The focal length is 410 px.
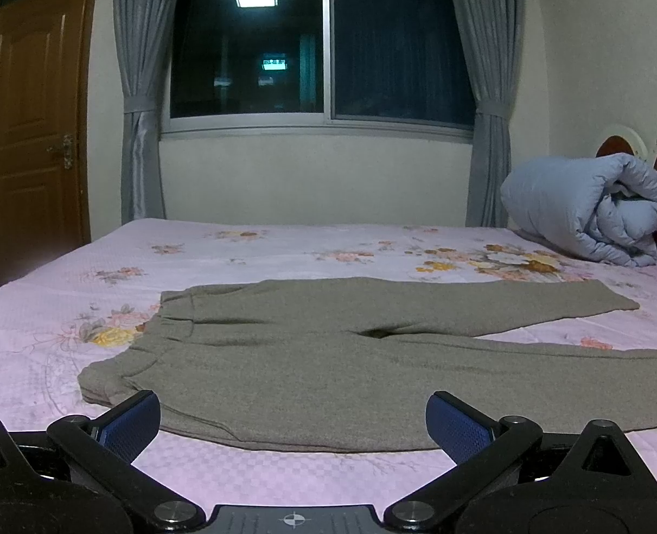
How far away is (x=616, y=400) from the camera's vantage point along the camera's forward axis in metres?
0.33

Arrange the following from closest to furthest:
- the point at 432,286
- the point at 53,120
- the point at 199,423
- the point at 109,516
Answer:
the point at 109,516 → the point at 199,423 → the point at 432,286 → the point at 53,120

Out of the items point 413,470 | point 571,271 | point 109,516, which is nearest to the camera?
point 109,516

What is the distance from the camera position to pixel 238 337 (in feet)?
1.50

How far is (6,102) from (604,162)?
2.70m

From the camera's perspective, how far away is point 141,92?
5.205 feet

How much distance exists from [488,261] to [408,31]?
1506mm

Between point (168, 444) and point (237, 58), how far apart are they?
196.3 centimetres

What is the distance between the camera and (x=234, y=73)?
71.42 inches

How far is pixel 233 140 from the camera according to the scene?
5.960 ft

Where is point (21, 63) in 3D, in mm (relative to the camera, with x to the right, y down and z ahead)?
(-1647, -1184, 1550)

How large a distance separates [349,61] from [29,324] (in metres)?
1.85

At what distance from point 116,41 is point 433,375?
6.489ft

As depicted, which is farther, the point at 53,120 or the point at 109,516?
the point at 53,120

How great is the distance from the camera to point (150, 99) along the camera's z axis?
5.332ft

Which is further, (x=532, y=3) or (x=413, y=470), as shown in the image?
(x=532, y=3)

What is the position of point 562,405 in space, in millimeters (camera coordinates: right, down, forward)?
(230, 128, 329)

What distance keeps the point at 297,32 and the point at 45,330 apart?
1.86 m

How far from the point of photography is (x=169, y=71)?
1754 millimetres

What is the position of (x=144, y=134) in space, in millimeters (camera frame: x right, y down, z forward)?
(-817, -615, 1638)

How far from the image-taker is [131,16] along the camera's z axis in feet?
4.87

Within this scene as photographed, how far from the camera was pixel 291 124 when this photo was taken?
1.86m

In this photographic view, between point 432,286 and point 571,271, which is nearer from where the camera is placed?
point 432,286
